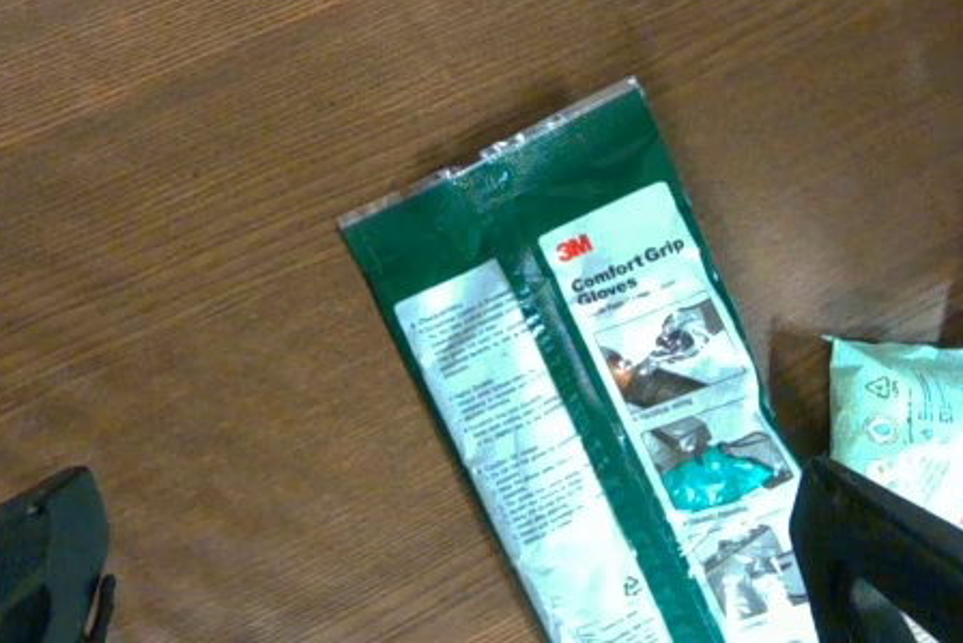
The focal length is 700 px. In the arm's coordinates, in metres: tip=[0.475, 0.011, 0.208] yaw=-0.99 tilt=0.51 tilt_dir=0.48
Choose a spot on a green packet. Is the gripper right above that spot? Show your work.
Green packet: at (559, 312)
Where the gripper would land: (422, 359)
Gap right in the picture: about 0.058 m
Gap up in the picture: about 0.021 m
Picture right, in the arm's axes = (cos(yaw), sin(yaw)) = (cos(-0.99), sin(-0.99)) = (0.549, -0.836)
Picture up, in the arm's axes = (-sin(yaw), cos(yaw)) = (0.836, 0.549)
Move = gap right * picture right + gap up * picture up = 0.058 * (0.549, -0.836) + 0.021 * (0.836, 0.549) = (0.049, -0.037) m
New position = tip + move = (0.475, 0.011) + (0.049, -0.037) = (0.524, -0.026) m
Distance to move = sqrt(0.049^2 + (-0.037)^2) = 0.061 m
Lined up (within 0.02 m)? 0.061 >= 0.02, so no
